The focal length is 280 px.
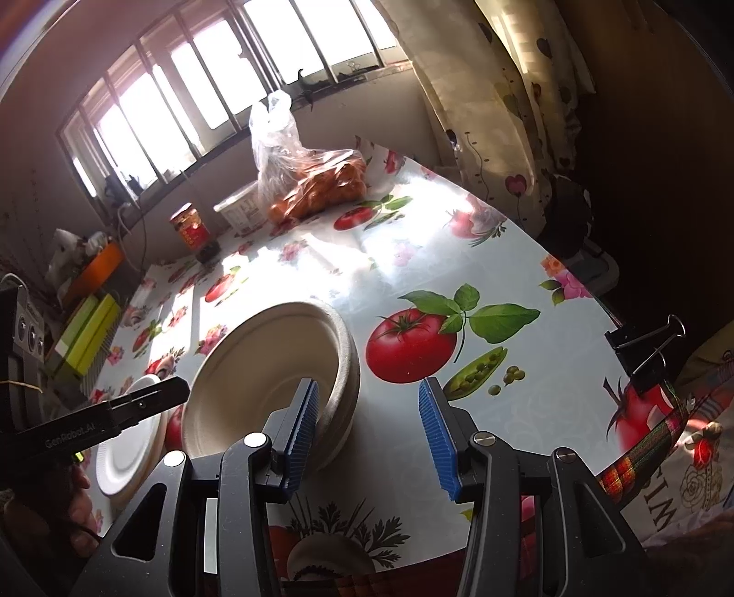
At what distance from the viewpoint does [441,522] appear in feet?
0.368

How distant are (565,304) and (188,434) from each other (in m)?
0.274

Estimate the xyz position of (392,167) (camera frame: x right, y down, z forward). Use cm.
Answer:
(4.7, -25.9, 46.0)

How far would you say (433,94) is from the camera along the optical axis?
402mm

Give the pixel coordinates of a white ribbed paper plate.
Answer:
(126, 446)

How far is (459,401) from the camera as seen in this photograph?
15.9 centimetres

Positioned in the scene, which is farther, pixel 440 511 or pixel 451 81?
pixel 451 81

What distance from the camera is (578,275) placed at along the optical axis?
542mm

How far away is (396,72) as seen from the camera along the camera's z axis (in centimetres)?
54.3

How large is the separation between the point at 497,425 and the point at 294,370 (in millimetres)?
138

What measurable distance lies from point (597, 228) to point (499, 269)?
704 millimetres

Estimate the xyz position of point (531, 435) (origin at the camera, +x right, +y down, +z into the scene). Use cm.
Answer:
(9.1, 6.8, 12.5)

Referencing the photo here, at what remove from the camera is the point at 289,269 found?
0.362m

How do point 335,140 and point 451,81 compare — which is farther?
point 335,140

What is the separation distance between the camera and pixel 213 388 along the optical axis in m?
0.176

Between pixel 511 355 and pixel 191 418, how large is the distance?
21.5cm

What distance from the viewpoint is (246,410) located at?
0.600ft

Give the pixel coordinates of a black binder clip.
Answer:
(642, 349)

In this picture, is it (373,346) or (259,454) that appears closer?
(259,454)
